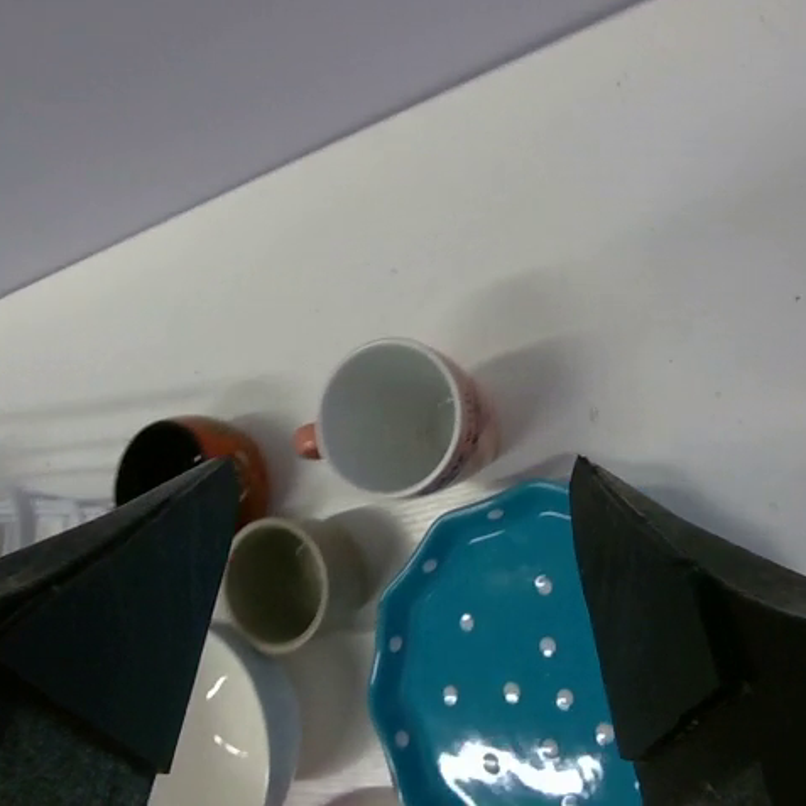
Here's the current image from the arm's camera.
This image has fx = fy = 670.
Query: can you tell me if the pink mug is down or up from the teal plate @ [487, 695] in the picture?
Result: up
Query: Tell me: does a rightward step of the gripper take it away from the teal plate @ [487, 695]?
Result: no
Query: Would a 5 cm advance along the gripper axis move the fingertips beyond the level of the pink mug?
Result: no
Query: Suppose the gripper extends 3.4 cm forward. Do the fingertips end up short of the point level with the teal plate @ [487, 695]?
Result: no
